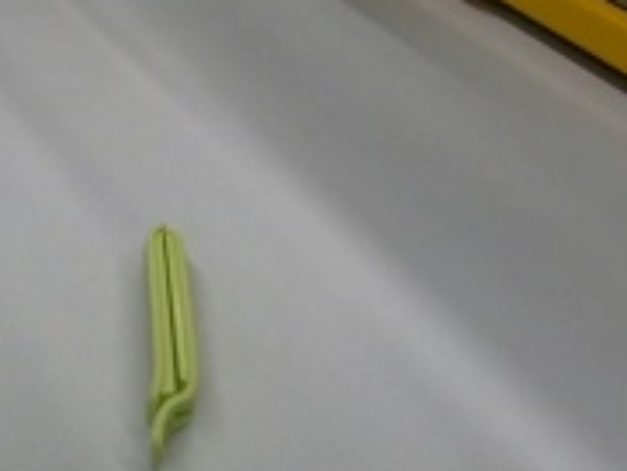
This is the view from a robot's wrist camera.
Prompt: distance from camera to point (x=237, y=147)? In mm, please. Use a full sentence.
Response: Judging by eye, point (x=237, y=147) is 252mm from the camera.

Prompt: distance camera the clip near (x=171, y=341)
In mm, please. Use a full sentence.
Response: The distance between the lens and the clip near (x=171, y=341) is 185mm.

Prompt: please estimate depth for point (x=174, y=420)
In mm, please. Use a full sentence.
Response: The camera is separated from point (x=174, y=420) by 174mm.

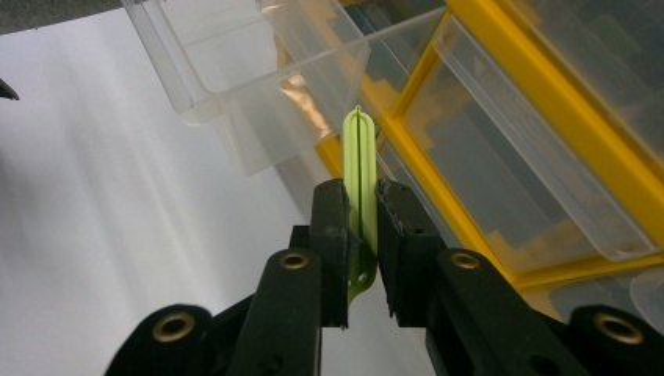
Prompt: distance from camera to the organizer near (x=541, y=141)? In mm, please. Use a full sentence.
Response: Judging by eye, the organizer near (x=541, y=141) is 133mm from the camera.

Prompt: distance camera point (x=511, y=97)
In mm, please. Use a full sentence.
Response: The distance between the lens and point (x=511, y=97) is 137mm.

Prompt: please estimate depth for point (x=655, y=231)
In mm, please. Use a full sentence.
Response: The camera is separated from point (x=655, y=231) by 112mm.

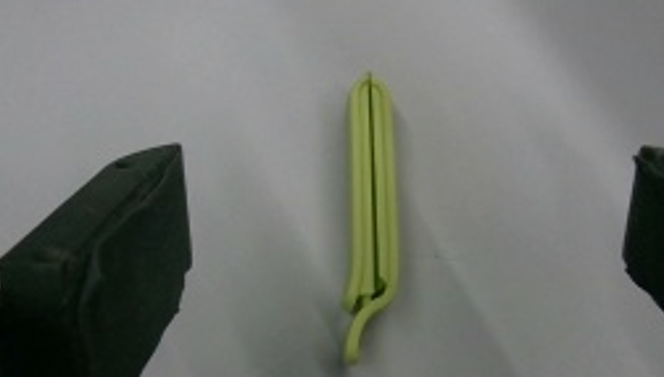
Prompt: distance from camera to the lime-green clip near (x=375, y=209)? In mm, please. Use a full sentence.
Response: Judging by eye, the lime-green clip near (x=375, y=209) is 138mm from the camera.

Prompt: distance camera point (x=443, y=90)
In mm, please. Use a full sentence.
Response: The distance between the lens and point (x=443, y=90) is 155mm.

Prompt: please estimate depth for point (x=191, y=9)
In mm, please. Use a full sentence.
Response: The camera is separated from point (x=191, y=9) by 159mm.

